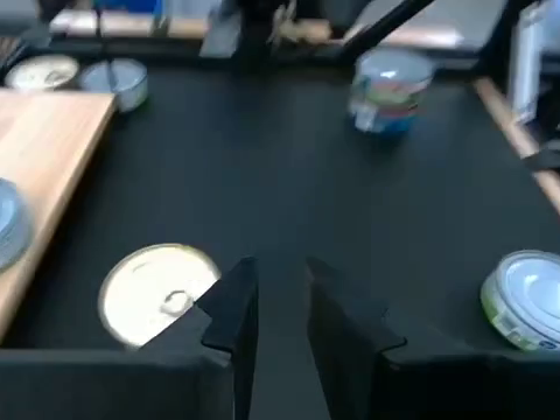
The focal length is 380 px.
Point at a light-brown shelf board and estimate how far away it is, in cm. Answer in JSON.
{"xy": [2, 133], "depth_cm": 39.9}
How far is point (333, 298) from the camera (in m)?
0.08
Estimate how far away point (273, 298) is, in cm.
32.5
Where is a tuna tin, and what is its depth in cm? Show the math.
Location: (44, 71)
Edge pixels: (8, 72), (77, 72)
Size in the image = 77 − 8 = 69 px
Actual size ≈ 9.1 cm
Distance from the camera = focal length × actual size ÷ size in the image = 380 × 9.1 ÷ 69 = 50.1 cm
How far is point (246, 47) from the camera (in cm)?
58.6
